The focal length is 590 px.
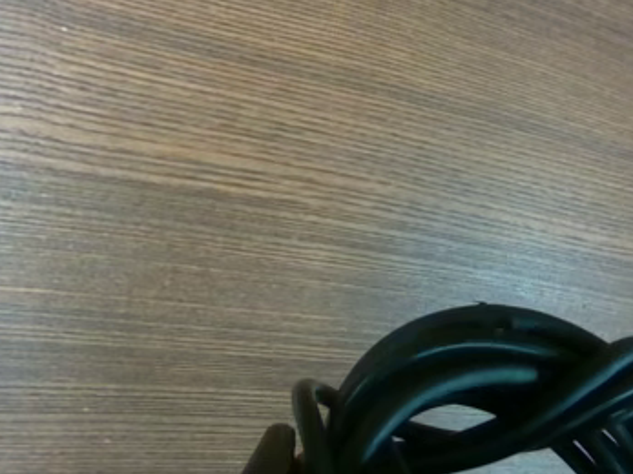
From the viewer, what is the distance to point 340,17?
250 millimetres

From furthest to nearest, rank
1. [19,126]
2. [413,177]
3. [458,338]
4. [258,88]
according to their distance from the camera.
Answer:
[413,177]
[258,88]
[19,126]
[458,338]

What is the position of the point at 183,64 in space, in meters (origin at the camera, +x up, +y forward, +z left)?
(0.066, 0.231, 0.051)

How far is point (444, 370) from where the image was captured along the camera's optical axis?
9.2 cm

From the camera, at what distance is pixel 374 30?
25.5 centimetres

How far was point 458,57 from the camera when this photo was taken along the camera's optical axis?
10.59 inches

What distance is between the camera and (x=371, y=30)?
255 millimetres

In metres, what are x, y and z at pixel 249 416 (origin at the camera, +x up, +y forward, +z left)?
(-0.075, 0.245, 0.028)

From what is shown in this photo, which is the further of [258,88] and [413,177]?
[413,177]

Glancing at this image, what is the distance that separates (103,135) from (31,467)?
0.415 feet

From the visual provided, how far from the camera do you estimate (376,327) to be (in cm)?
26.2

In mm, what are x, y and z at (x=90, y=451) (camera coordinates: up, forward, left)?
(-82, 226, 87)

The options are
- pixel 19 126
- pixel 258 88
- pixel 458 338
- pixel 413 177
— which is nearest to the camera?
pixel 458 338

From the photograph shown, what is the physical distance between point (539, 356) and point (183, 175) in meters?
0.17

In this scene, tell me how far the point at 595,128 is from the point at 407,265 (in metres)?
0.12

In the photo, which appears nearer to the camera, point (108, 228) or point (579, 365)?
point (579, 365)

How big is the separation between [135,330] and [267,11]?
0.14m

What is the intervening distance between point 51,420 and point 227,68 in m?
0.15

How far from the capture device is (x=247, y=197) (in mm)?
241

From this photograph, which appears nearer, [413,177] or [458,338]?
[458,338]

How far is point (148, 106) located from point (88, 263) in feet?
0.21

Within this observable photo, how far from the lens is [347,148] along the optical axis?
0.832ft

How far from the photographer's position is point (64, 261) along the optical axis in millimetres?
220
